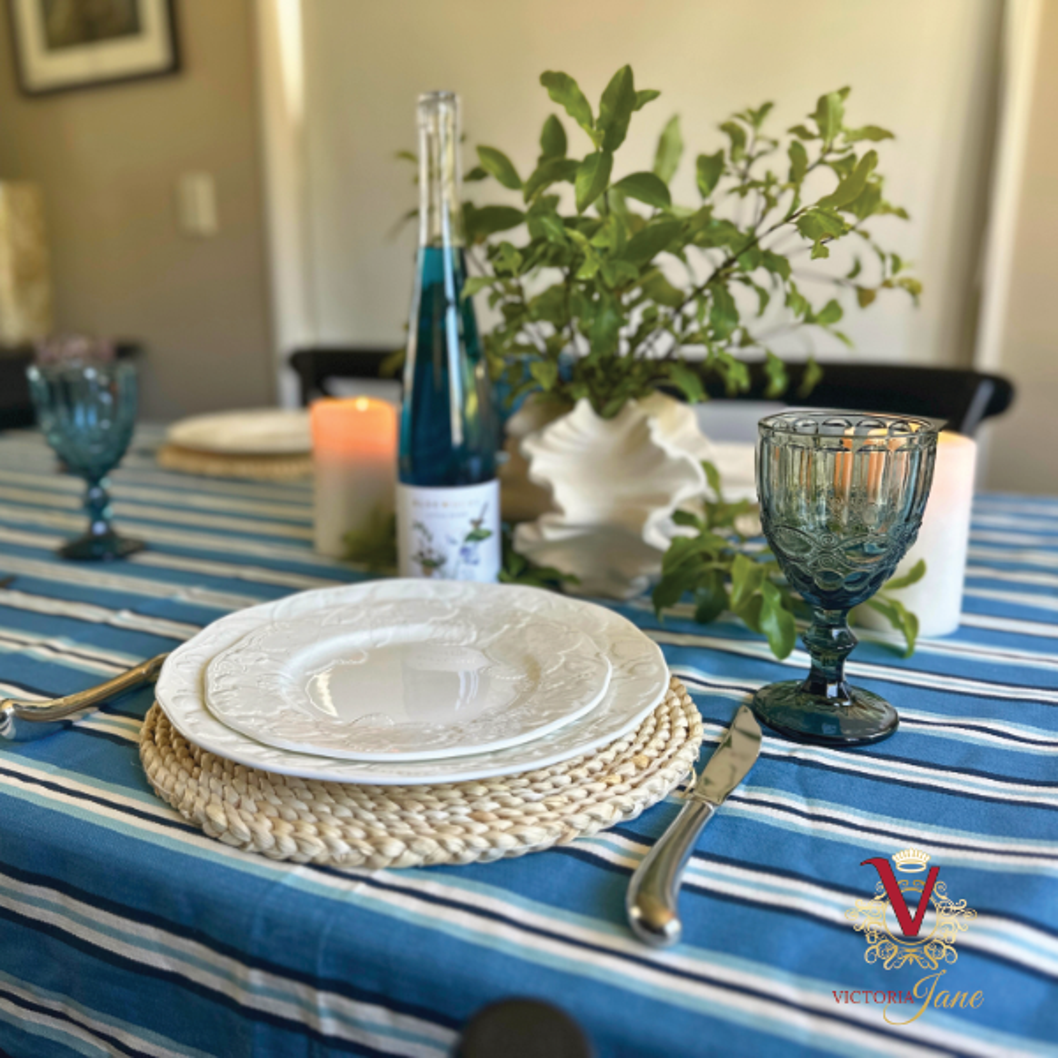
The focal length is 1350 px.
### Quick one: the gold knife at (685,834) or the stacked white plate at (411,683), which is farther out from the camera? Answer in a sentence.
Of the stacked white plate at (411,683) and the gold knife at (685,834), the one sitting further away is the stacked white plate.

### the teal glass goblet at (838,549) how wide
Answer in millimetres. Answer in a sentence.
Side to side, the width of the teal glass goblet at (838,549) is about 78 mm.

### Does the wine bottle at (447,385) fit in 80 mm of space side to side? (Y/N)
Y

### Could you tell me how far apart the stacked white plate at (411,683) and the teal glass goblet at (838,549) really are (millimetres)? Answer in a sentence.
distance from the stacked white plate at (411,683) to the teal glass goblet at (838,549) is roughly 260 mm

### Which one's longer overall, the teal glass goblet at (838,549) or the wine bottle at (447,385)? Answer in a sentence.
The larger object between the teal glass goblet at (838,549) and the wine bottle at (447,385) turns out to be the wine bottle.

